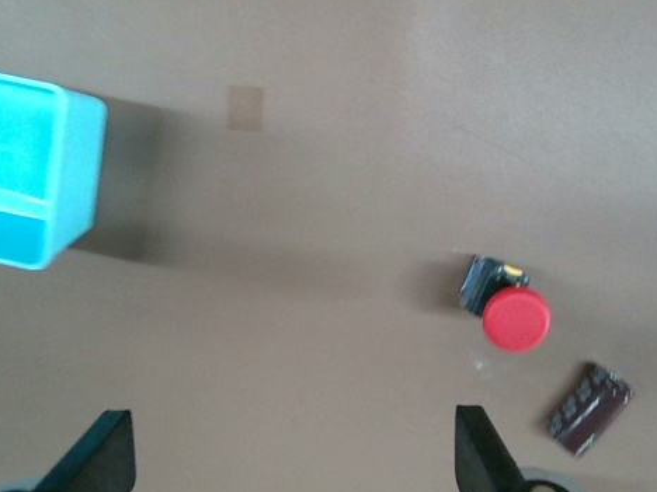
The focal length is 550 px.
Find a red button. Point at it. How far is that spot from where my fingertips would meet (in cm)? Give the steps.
Where the fingertips would meet: pixel (297, 420), depth ~ 16.4 cm
Red button: pixel (515, 314), depth ~ 30.9 cm
Forward = object depth - fingertip depth = 30.9 - 16.4 = 14.5 cm
Right of the fingertips ~ 11.5 cm
Down from the fingertips ~ -0.5 cm
Total distance = sqrt(forward**2 + right**2 + down**2) = sqrt(14.5**2 + 11.5**2 + (-0.5)**2) = 18.5 cm
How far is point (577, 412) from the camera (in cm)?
38.2
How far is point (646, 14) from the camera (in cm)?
34.8
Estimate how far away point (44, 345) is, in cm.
40.1
